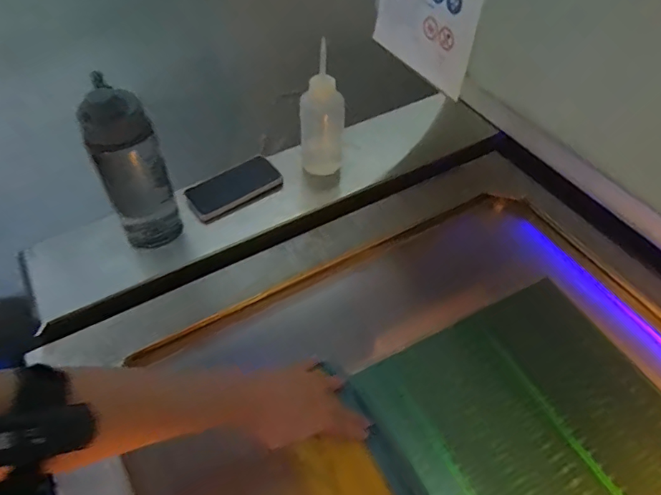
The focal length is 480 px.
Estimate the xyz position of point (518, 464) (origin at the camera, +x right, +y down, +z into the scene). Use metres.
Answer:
(0.230, 0.265, 0.596)

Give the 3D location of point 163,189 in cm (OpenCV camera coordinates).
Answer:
(-25.7, -8.9, 73.8)

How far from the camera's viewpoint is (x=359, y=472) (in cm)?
53.7

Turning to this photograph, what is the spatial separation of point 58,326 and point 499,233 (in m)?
0.760

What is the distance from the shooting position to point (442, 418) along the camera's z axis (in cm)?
62.7

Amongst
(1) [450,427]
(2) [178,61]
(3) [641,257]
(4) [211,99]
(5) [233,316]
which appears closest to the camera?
(1) [450,427]

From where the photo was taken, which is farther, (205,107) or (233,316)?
(205,107)

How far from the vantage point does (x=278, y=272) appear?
0.746 metres

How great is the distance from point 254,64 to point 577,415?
109.6 centimetres

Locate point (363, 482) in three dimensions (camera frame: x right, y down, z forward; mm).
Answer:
(36, 258, 532)

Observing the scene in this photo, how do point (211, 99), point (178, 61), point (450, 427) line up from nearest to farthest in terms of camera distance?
1. point (450, 427)
2. point (178, 61)
3. point (211, 99)

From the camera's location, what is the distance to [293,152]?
84.1 cm

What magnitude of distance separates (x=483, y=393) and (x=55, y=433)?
0.514 m

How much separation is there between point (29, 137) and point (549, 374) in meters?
1.097

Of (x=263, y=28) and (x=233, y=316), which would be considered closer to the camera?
(x=233, y=316)

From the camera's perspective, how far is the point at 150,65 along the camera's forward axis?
113.8 cm

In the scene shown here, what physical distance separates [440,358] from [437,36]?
0.447 metres

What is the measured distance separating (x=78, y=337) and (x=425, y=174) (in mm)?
609

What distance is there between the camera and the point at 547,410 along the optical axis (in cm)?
64.1

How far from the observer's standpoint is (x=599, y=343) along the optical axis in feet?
2.295

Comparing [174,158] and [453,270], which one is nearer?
[453,270]

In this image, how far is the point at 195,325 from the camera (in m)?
0.682

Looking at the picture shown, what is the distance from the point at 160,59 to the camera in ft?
3.723
